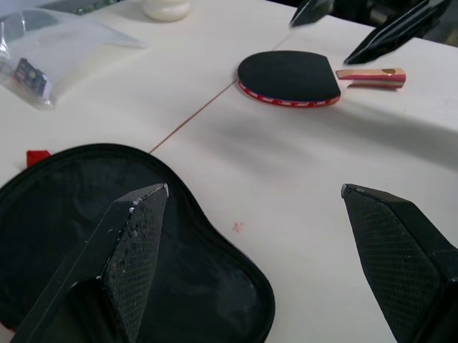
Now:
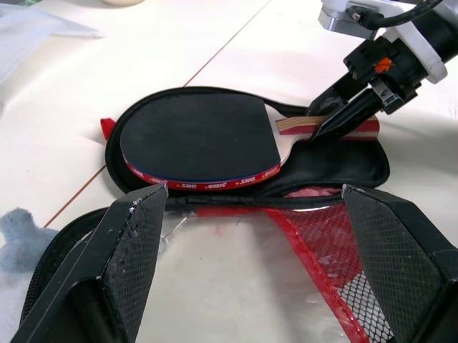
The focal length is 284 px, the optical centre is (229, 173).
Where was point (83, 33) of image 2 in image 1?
[129, 43]
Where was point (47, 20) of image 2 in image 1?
[100, 29]
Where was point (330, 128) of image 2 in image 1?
moved
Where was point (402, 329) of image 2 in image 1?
on the gripper
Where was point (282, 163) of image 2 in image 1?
moved
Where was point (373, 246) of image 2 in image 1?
on the gripper
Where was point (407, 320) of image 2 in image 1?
on the gripper
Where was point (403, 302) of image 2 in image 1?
on the gripper
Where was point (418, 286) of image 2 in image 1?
on the gripper
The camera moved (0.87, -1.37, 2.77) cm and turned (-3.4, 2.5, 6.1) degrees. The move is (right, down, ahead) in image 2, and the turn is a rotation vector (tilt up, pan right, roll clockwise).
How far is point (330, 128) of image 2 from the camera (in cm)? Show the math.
Same point in image 1: it moved, so can't triangulate
Estimated depth ≈ 25.4 cm
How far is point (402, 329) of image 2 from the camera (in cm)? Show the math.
Same point in image 1: it moves with the camera, so can't triangulate
Estimated depth ≈ 6.7 cm
